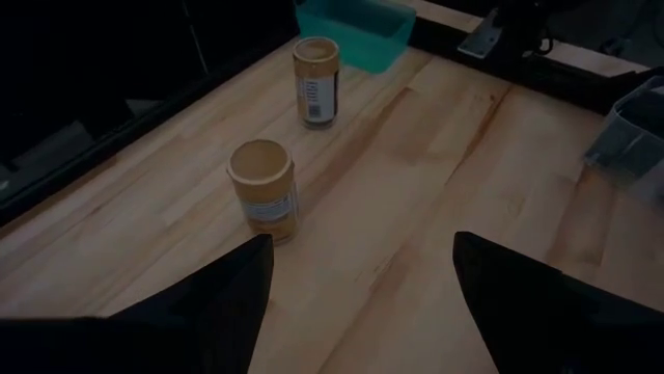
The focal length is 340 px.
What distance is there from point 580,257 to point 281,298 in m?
0.330

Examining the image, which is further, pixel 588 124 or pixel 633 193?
pixel 588 124

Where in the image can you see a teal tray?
(353, 24)

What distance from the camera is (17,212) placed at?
1.297 feet

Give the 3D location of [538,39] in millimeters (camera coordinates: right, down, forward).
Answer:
(324, -237, 526)

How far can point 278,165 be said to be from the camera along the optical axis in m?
0.303

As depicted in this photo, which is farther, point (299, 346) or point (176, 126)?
point (176, 126)

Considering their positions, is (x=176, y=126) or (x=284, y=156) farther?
(x=176, y=126)

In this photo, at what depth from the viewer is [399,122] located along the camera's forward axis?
503 mm

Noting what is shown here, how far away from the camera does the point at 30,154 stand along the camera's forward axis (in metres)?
1.645

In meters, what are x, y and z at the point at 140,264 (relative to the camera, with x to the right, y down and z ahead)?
(-0.211, 0.081, 0.362)

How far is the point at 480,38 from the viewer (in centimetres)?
59.7

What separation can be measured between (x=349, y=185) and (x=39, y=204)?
15.11 inches

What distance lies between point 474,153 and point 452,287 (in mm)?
204

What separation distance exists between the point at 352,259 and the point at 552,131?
1.196 ft

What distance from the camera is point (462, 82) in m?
0.564

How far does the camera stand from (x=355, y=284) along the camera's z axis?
35.0cm

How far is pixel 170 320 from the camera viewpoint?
55 millimetres
